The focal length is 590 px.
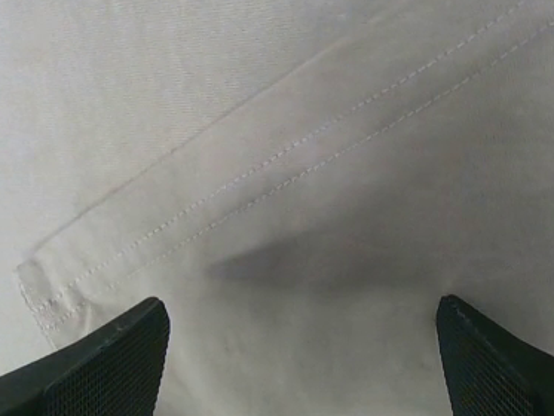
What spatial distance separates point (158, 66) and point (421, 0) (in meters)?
0.068

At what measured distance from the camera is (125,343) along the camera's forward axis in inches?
4.79

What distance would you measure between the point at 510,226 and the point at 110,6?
0.371 feet

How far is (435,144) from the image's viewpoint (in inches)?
5.26

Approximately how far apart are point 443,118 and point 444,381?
6.9 cm

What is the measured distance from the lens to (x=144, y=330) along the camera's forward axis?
134 mm

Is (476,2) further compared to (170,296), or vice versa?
(170,296)

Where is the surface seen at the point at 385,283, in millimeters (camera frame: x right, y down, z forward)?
(28, 19, 148)

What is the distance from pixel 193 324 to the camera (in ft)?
0.567

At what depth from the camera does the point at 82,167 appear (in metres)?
0.171

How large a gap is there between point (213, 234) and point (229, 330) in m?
0.030

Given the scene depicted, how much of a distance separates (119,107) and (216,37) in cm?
3.5

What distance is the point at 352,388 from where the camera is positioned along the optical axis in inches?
6.31

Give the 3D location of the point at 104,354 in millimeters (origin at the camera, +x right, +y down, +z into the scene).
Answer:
(-32, 28, 111)

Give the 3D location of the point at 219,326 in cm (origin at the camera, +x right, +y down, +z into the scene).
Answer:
(-1.7, 3.4, 17.0)

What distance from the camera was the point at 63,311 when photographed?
7.44 inches

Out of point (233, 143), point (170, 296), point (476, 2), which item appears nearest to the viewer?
point (476, 2)

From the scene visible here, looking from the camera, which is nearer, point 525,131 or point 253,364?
point 525,131

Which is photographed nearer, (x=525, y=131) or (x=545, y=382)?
(x=545, y=382)

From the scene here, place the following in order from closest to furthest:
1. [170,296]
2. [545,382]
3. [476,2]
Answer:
[545,382] < [476,2] < [170,296]

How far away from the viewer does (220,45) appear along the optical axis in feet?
0.478

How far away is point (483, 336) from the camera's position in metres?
0.111
